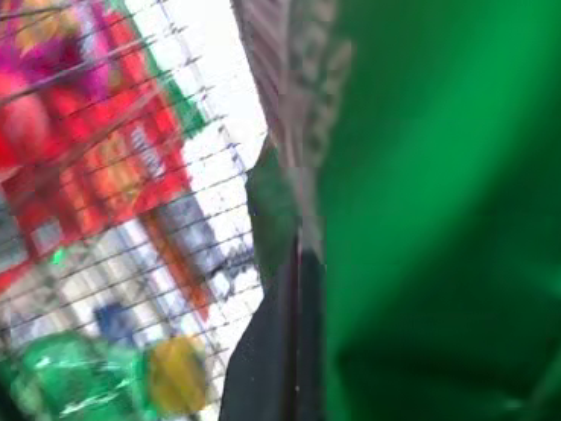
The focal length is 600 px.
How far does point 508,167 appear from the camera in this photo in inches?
2.12

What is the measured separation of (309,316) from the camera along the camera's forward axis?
7.3 cm

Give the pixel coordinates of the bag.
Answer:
(532, 207)

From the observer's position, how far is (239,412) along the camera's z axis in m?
0.07

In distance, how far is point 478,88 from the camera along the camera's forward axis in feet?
0.17

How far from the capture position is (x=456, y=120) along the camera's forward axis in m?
0.05
